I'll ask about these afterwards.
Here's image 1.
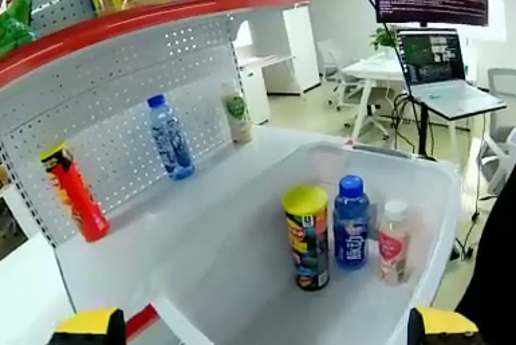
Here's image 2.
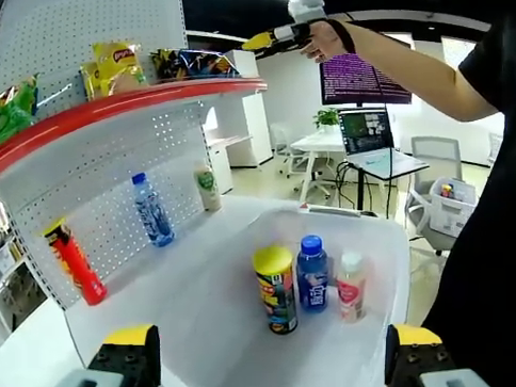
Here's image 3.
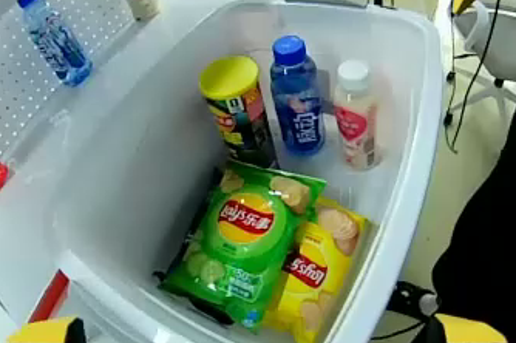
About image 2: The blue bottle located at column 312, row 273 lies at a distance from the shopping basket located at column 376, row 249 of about 137 millimeters.
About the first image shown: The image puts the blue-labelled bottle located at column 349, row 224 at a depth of 461 millimeters.
